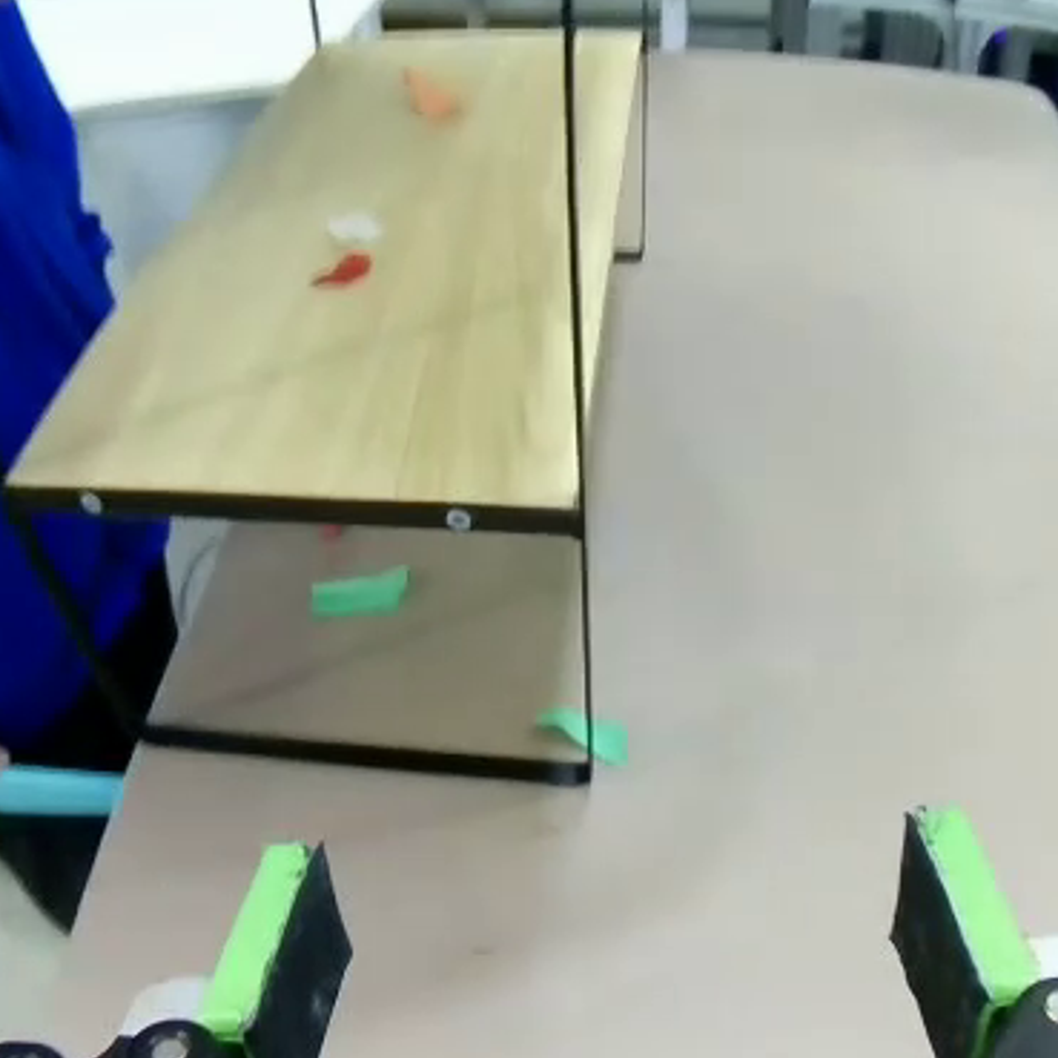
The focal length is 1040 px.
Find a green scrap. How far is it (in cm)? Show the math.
Location: (379, 594)
Edges: (314, 605), (407, 586)
Span in pixels = √((407 - 314)² + (605 - 586)²) = 95 px
True span ≈ 4.6 cm
Distance from the camera = focal length × true span / span in pixels = 1040 × 4.6 / 95 = 50.4 cm
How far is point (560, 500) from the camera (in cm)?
30.9
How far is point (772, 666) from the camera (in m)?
0.46
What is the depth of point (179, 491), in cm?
32.1
